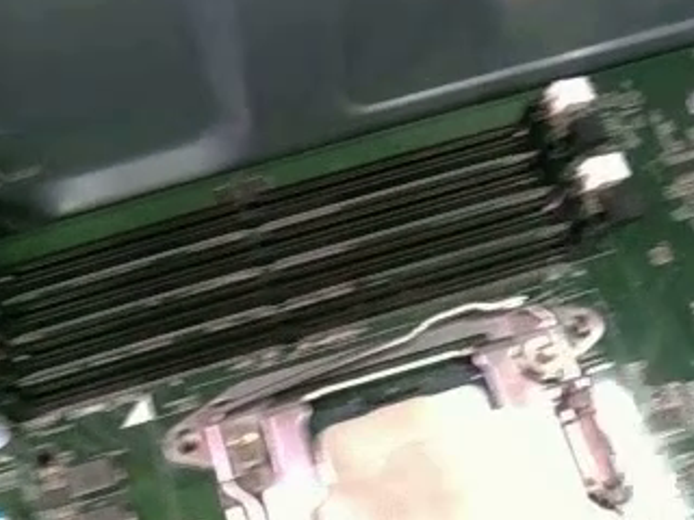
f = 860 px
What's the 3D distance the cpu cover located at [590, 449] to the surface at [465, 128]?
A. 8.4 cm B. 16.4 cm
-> A
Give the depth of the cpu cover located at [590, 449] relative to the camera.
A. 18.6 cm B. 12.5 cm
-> A
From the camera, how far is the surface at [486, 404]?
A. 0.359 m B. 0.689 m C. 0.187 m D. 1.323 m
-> C
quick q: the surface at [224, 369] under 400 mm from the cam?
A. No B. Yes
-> B
